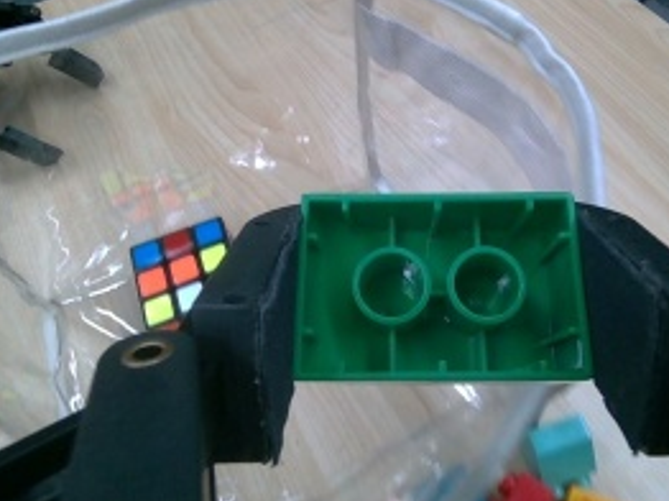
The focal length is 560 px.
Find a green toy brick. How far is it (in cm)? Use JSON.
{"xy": [440, 292], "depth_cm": 9.5}
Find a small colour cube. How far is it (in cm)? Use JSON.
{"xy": [174, 259], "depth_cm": 31.8}
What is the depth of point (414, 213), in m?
0.101
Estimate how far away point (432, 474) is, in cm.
30.9
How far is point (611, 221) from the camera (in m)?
0.094
